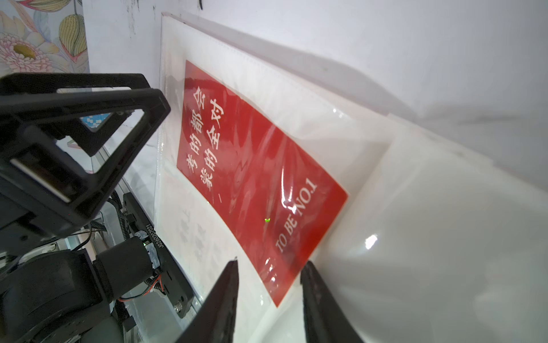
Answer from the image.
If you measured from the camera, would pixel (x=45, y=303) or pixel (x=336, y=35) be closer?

pixel (x=336, y=35)

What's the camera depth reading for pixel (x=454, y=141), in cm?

6.8

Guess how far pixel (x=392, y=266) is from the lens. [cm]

8.0

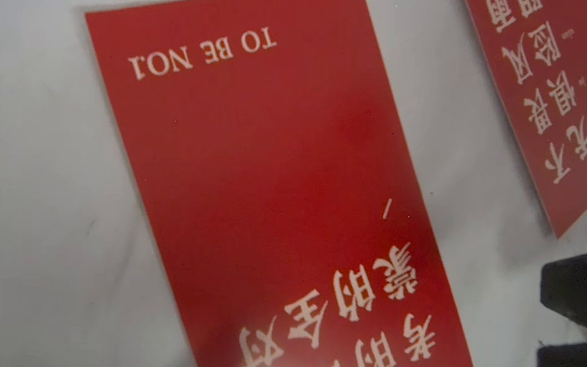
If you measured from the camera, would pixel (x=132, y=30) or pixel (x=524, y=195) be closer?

pixel (x=132, y=30)

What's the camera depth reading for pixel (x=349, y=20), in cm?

14.8

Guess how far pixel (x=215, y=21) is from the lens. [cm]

12.4

